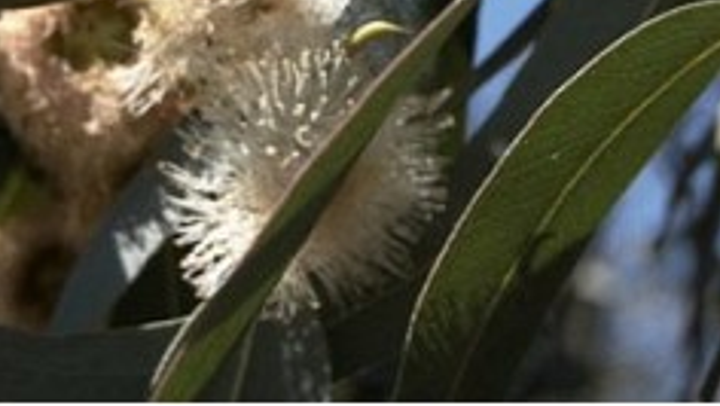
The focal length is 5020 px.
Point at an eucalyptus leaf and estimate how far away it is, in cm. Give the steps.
Position in the image: (556, 199)
Opposite edges: (404, 398), (709, 1)
Apparent span = √((709 − 404)² + (398 − 1)²) = 501 px
Physical span ≈ 7.4 cm
Distance from the camera = focal length × physical span ÷ apparent span = 5020 × 7.4 ÷ 501 = 74.1 cm
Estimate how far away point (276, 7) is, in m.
0.807
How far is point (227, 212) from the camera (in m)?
0.771
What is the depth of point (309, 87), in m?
0.773
